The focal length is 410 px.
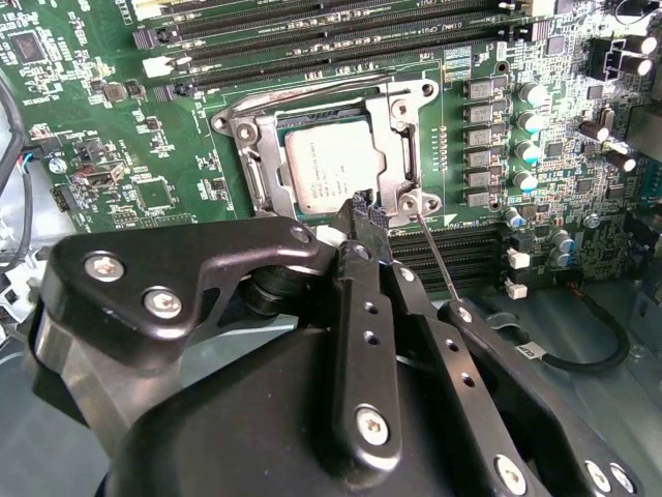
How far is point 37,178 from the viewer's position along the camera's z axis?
8.69 inches

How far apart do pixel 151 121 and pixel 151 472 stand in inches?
6.82

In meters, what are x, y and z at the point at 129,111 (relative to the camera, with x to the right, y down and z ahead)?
(-0.092, -0.062, 0.187)

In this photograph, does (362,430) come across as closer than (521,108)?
Yes

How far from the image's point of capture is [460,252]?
22.2 cm

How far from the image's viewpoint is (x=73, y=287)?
0.217 feet

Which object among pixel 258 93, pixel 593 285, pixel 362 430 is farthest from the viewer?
pixel 593 285

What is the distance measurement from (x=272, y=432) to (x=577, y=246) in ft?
0.699

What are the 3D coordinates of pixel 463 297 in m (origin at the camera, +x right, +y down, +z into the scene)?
(0.078, 0.030, 0.237)

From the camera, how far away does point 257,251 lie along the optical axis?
10.0 cm

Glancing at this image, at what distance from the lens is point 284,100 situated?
18.0 cm

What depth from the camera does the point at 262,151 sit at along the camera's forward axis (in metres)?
0.188

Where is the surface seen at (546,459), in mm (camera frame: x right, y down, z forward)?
(44, 43, 83)

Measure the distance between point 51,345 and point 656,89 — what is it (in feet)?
0.759

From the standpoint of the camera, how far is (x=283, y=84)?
178 millimetres

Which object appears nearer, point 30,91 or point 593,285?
point 30,91

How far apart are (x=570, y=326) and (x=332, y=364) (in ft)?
0.598

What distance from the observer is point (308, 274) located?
0.112 meters

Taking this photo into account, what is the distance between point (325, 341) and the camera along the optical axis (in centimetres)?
8.8

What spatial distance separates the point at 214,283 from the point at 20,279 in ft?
0.765

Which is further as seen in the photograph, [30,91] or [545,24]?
[30,91]

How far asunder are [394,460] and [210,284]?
51 millimetres

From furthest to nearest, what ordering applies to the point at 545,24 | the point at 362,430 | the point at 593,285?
the point at 593,285
the point at 545,24
the point at 362,430
